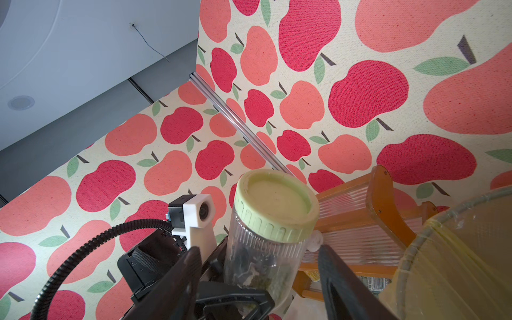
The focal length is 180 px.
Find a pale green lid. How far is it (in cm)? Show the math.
Pixel: (276, 203)
Endpoints: (236, 191), (316, 221)
Apparent span = sqrt((316 - 236)**2 + (221 - 191)**2) = 85 px
Real span ~ 7.0 cm
Depth = focal length * real span / apparent span = 180 * 7.0 / 85 = 14.8 cm
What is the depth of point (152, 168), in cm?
71.8
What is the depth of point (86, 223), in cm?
61.3
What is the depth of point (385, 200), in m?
0.29
